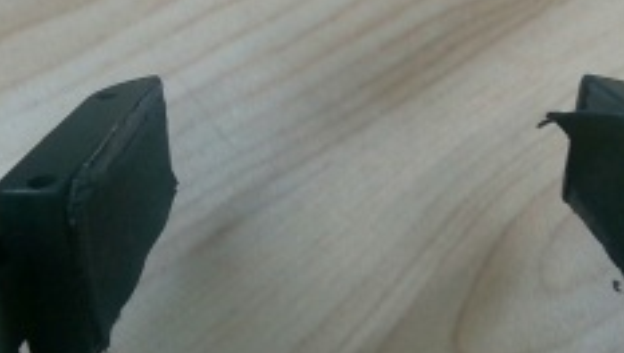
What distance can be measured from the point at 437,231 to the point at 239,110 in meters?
0.049

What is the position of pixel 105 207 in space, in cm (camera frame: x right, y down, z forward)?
(-2.7, 0.4, 7.7)

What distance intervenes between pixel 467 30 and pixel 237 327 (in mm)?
83

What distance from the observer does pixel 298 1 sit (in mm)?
137

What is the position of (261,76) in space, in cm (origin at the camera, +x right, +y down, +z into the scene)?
(-1.1, -2.3, 13.0)

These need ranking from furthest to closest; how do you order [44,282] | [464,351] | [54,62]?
1. [54,62]
2. [464,351]
3. [44,282]

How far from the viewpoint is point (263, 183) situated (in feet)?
0.400

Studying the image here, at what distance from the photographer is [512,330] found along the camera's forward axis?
0.366ft

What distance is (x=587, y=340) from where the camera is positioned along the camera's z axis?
0.111 m

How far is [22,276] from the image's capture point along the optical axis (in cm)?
7.3

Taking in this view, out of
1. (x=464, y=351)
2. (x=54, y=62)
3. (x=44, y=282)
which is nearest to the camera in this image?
(x=44, y=282)

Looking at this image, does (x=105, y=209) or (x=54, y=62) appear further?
(x=54, y=62)

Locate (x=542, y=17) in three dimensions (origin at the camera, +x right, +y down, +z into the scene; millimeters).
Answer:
(55, -38, 135)

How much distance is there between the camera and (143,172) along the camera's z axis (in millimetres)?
91

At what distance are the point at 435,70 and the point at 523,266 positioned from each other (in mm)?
46

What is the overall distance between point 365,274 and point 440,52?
0.054m

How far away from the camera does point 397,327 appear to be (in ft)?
0.368

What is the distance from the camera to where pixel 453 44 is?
132mm

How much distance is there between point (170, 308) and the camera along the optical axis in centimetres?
11.4

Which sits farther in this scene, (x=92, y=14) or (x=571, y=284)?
(x=92, y=14)

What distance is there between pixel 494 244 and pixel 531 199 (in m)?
0.013

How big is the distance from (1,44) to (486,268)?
0.118 meters

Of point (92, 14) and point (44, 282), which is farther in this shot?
point (92, 14)
